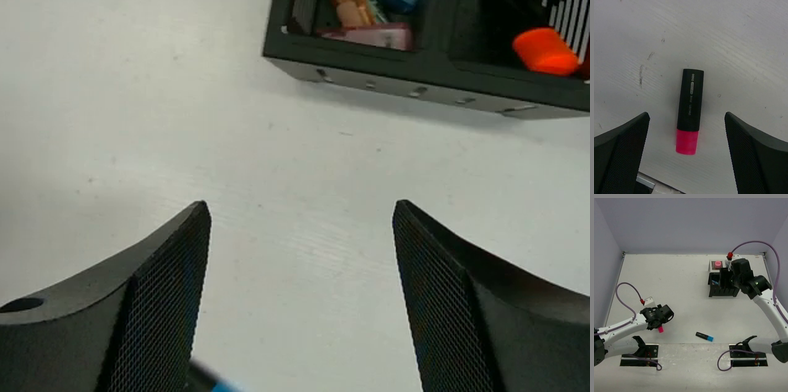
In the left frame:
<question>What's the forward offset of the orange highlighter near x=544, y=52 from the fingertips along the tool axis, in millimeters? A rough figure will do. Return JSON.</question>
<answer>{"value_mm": 132}</answer>
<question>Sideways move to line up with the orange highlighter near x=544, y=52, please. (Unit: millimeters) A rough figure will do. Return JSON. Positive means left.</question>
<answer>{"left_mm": -137}</answer>
